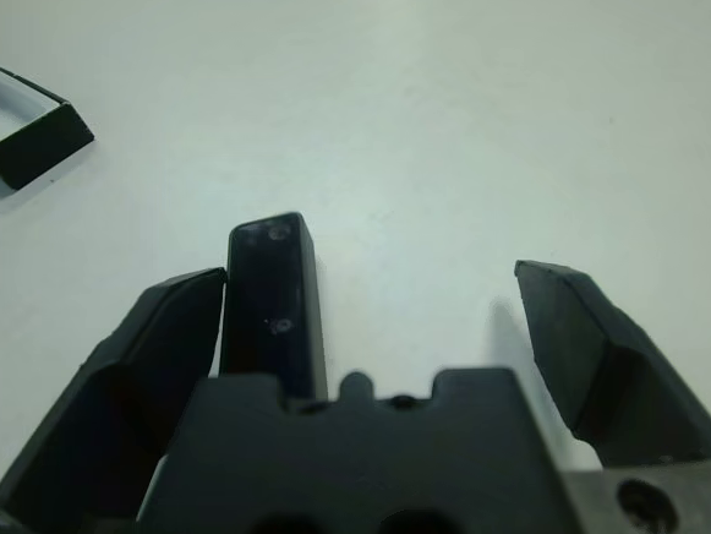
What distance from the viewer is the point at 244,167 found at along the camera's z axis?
7.34 inches

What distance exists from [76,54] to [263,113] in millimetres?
191

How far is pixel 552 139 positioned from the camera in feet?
0.584

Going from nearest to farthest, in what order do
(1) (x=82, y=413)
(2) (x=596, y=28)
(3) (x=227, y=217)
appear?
1. (1) (x=82, y=413)
2. (3) (x=227, y=217)
3. (2) (x=596, y=28)

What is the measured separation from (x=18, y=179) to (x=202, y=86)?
11.3 centimetres

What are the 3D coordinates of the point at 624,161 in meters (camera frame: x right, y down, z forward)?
(0.124, -0.049, 0.165)

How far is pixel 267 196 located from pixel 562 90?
0.170 metres

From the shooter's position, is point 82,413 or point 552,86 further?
point 552,86

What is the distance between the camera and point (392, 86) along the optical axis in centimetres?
21.8

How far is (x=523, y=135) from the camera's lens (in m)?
0.182

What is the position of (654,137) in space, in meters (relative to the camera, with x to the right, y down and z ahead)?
(0.144, -0.062, 0.173)

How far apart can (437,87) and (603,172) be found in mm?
102

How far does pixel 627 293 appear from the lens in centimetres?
12.6

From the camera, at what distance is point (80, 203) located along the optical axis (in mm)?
182

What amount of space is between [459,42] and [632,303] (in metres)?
0.199

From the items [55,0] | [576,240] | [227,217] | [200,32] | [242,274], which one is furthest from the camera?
[55,0]

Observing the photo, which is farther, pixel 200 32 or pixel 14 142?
pixel 200 32

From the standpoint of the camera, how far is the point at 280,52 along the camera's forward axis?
0.254 m

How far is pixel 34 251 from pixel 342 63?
19.6cm

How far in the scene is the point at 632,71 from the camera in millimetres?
207

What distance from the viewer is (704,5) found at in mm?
252

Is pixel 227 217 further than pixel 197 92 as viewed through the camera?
No

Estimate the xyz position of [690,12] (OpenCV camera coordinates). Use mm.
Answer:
(235, -179, 246)
